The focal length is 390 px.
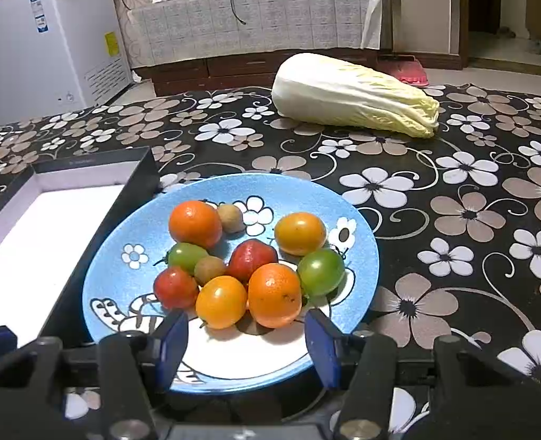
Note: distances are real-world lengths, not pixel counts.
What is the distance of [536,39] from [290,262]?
3576 millimetres

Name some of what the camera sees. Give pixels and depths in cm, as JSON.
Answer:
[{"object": "black flowered cloth", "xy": [504, 213], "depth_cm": 31.9}, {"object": "blue plate", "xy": [113, 266], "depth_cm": 28.6}, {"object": "orange fruit", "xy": [273, 293], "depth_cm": 23.1}, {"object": "white freezer", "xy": [45, 38], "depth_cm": 159.3}, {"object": "napa cabbage", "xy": [351, 97], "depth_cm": 43.4}]

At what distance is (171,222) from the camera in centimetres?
29.9

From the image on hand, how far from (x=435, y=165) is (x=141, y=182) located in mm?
305

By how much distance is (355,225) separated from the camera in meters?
0.283

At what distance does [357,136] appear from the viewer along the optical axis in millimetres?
456

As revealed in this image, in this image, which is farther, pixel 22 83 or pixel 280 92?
pixel 22 83

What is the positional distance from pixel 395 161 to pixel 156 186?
0.844 ft

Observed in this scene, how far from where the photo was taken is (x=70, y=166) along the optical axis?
0.414 m

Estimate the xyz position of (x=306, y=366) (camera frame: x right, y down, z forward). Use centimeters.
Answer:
(1.9, 7.5, 19.1)

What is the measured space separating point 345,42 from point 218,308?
67.57 inches

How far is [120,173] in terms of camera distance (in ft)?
1.356

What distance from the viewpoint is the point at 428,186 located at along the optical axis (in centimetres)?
36.3

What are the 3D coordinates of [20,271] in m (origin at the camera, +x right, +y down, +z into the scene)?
(-0.241, 0.050, 0.323)

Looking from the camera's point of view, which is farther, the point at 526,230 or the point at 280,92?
the point at 280,92

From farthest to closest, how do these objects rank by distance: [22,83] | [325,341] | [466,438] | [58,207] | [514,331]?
1. [22,83]
2. [58,207]
3. [514,331]
4. [325,341]
5. [466,438]

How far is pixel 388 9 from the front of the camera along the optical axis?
1.802 m

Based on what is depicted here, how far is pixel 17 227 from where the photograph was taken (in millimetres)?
384
